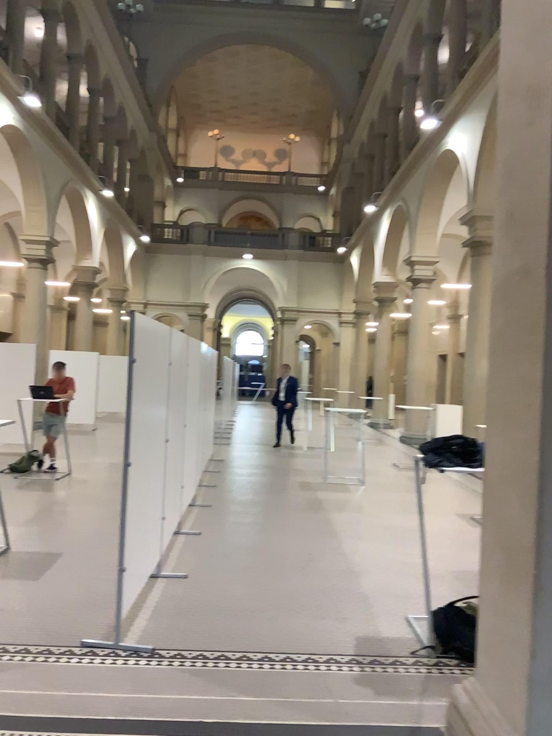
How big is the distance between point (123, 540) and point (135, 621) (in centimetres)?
61

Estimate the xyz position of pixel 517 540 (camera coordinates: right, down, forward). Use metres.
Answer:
(0.94, 0.70, 2.37)

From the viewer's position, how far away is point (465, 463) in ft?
11.7

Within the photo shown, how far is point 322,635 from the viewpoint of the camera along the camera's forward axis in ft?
12.2

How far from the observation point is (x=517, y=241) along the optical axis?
8.24ft

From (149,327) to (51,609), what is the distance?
1926mm

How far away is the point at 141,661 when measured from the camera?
3326 mm

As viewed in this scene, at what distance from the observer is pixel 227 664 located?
131 inches

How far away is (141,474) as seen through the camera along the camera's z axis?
401 cm

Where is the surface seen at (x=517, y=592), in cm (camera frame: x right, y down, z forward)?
(93, 89, 235)

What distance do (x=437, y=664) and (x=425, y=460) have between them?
1.12 meters

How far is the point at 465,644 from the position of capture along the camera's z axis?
350 cm

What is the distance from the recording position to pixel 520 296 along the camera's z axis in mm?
2465

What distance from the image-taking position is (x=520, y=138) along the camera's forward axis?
2541 millimetres

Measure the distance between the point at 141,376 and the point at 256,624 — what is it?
1716mm

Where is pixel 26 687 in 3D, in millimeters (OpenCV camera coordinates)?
(-1226, 1611, 3018)

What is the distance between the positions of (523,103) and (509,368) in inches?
43.5
